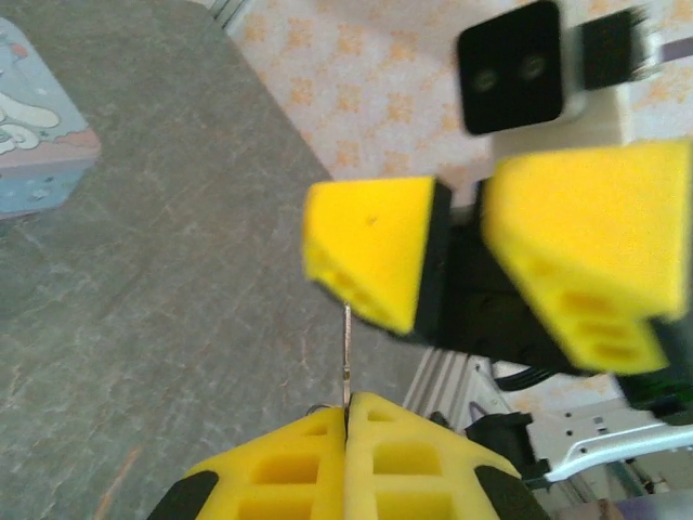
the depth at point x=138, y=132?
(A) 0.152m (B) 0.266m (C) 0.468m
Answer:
(C) 0.468m
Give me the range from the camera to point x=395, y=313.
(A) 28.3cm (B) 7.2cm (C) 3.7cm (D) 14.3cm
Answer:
(D) 14.3cm
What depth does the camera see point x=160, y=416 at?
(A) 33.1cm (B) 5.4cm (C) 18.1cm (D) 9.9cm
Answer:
(A) 33.1cm
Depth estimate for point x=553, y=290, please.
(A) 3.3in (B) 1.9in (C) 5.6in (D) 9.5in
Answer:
(A) 3.3in
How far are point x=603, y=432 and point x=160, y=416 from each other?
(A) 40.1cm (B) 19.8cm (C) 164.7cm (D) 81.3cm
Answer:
(A) 40.1cm
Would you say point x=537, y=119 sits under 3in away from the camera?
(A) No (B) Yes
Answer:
(A) No
